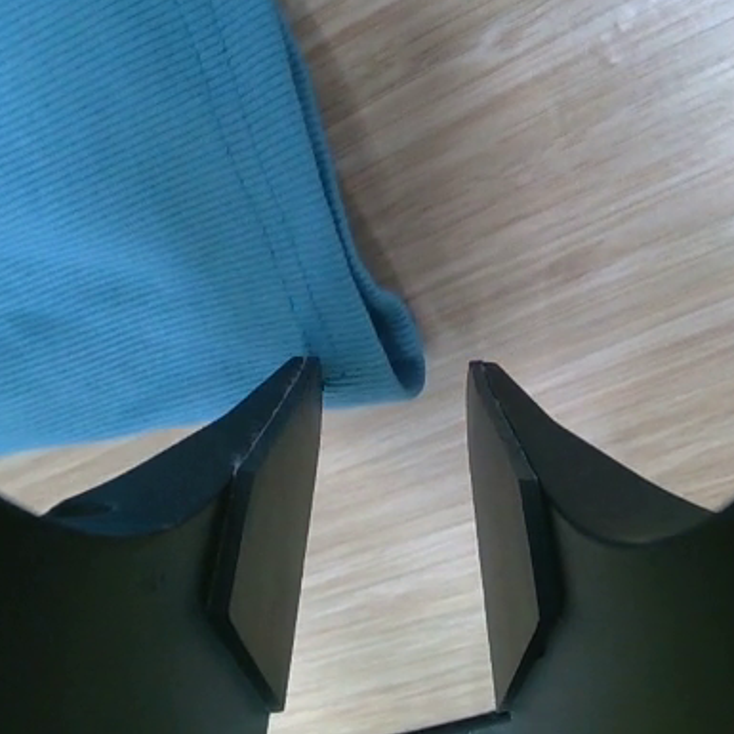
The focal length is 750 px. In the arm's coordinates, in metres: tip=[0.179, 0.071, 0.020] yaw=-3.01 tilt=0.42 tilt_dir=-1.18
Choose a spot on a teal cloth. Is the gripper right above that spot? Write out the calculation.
Teal cloth: pixel (67, 220)
Where the gripper would land: (392, 367)
Error right in the image ≈ -0.065 m
Error up in the image ≈ 0.030 m
Image right, in the arm's axes = (cos(yaw), sin(yaw)) = (cos(-3.01), sin(-3.01)) = (-0.991, -0.131)
Image up, in the arm's axes = (-sin(yaw), cos(yaw)) = (0.131, -0.991)
Move = error right × image right + error up × image up = -0.065 × (-0.991, -0.131) + 0.030 × (0.131, -0.991) = (0.068, -0.021) m
New position = tip + move = (0.179, 0.071) + (0.068, -0.021) = (0.247, 0.050) m
Distance to move = √(0.068² + (-0.021)²) = 0.071 m
Lined up (within 0.02 m)? 0.071 ≥ 0.02, so no
